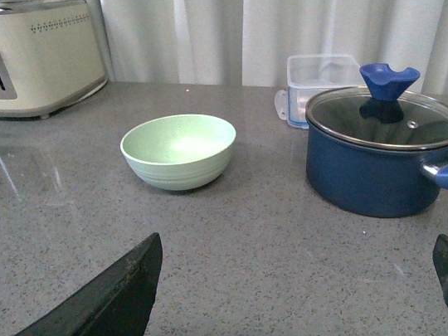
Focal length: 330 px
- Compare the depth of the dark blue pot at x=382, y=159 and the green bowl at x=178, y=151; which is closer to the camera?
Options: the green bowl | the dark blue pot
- the dark blue pot
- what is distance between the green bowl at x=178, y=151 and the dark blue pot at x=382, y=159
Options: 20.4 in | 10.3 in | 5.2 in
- 10.3 in
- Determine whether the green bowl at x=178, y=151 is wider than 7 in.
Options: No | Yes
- No
